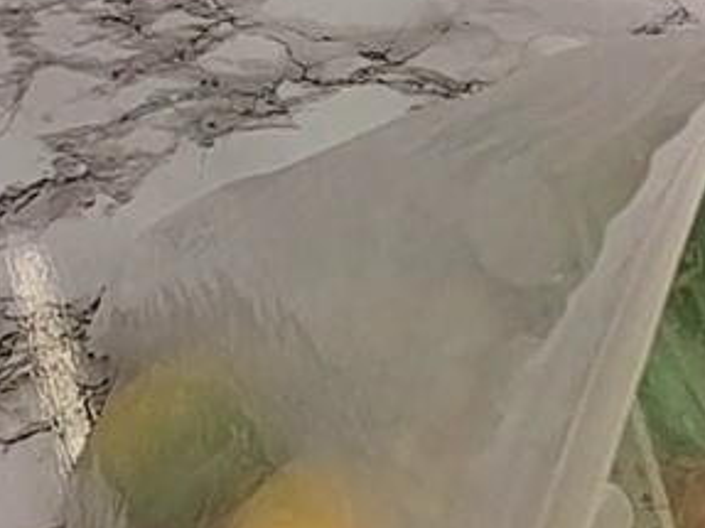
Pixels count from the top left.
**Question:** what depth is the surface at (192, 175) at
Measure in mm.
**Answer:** about 358mm

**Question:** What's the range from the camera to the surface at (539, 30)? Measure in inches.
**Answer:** about 18.2in

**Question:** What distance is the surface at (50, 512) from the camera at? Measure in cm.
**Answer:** about 29.7cm

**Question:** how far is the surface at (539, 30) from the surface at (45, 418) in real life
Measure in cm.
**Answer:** about 33.6cm

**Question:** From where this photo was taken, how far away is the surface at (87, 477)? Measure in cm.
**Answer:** about 30.2cm

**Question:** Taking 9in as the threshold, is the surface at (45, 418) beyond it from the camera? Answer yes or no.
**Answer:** yes

